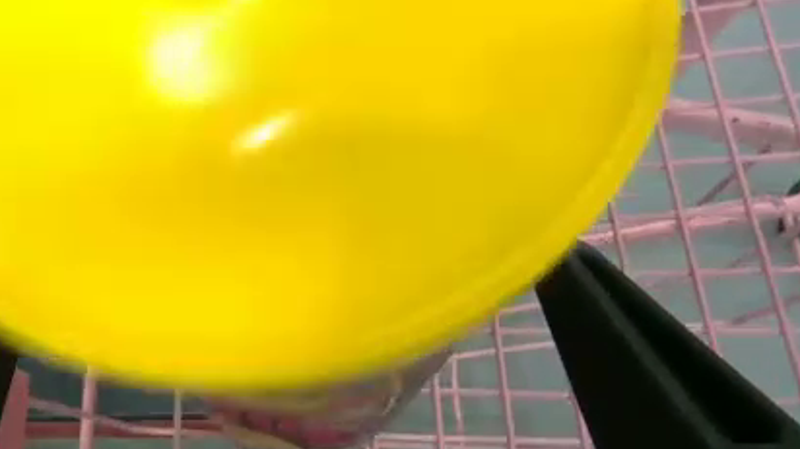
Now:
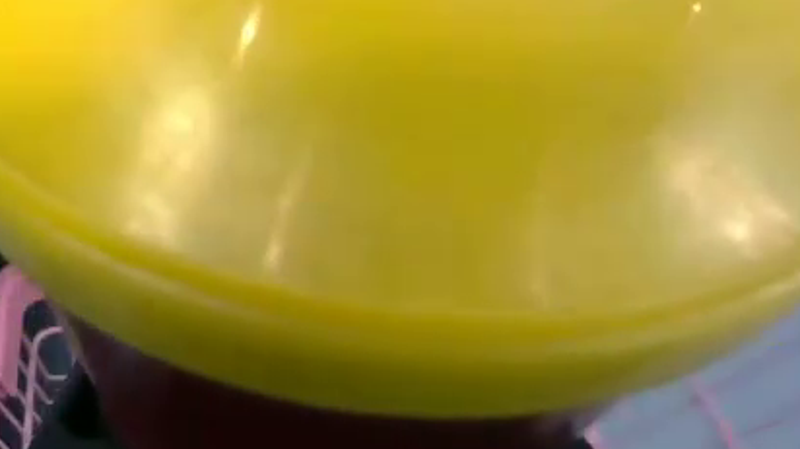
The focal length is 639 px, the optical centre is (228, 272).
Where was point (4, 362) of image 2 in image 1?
out of view
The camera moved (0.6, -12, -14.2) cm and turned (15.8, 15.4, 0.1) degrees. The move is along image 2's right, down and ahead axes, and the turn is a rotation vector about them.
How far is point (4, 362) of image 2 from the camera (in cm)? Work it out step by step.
Match in image 1: out of view, so can't triangulate
Depth: about 35.3 cm
